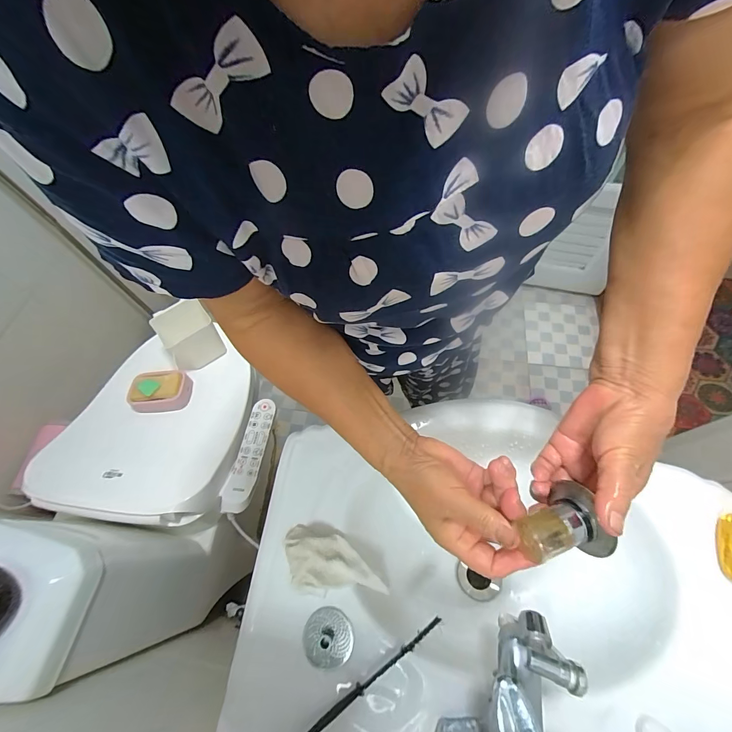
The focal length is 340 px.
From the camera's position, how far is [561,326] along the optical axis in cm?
136.6

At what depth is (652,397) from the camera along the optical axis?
0.264 meters

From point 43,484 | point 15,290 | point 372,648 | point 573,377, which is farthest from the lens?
point 573,377

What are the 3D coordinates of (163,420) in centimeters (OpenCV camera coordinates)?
(-59.6, 16.0, 98.7)

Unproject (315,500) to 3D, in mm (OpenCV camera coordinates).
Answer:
(-66, 175, 437)

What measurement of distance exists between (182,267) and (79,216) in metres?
0.053

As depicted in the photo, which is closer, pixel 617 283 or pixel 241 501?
pixel 617 283

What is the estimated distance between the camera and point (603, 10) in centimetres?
16.2

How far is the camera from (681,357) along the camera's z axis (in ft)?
0.854

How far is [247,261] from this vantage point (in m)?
0.223

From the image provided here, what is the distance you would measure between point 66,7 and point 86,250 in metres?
1.211

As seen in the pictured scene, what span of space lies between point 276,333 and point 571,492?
29.0 cm

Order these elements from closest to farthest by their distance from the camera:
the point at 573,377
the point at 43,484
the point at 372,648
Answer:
the point at 372,648 → the point at 43,484 → the point at 573,377

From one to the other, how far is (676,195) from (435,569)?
49.5cm

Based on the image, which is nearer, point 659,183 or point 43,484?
point 659,183

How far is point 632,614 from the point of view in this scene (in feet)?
1.319

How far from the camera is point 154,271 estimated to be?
0.709ft

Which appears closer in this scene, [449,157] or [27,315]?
[449,157]

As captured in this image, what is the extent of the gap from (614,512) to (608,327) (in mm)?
150

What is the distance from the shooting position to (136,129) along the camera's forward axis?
0.154 m

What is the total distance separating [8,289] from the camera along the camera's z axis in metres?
0.909

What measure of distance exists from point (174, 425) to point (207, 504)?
0.461 meters

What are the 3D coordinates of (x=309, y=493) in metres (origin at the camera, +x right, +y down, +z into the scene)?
(-0.074, 0.168, 0.440)
